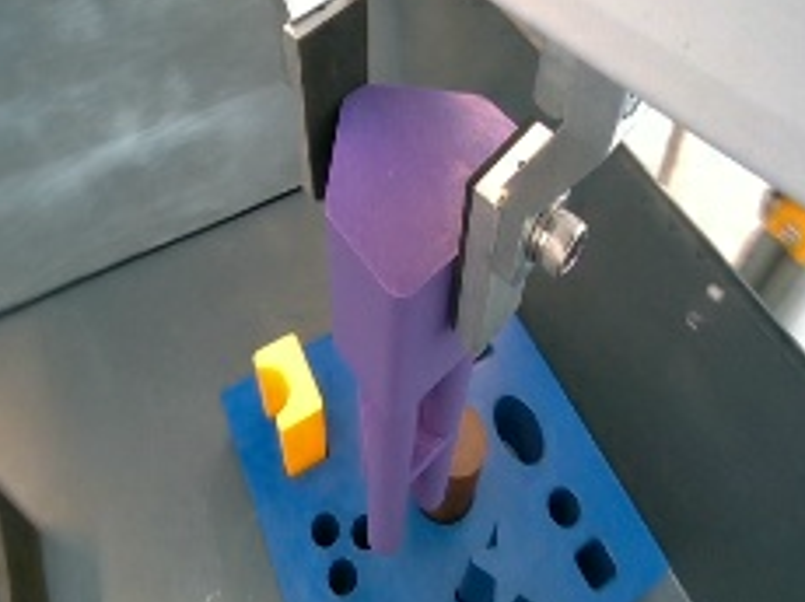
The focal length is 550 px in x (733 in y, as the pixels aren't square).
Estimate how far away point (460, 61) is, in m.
0.527
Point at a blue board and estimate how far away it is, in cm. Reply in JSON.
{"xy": [551, 551], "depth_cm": 35.8}
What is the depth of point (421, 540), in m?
0.358
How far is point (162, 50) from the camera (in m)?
0.510
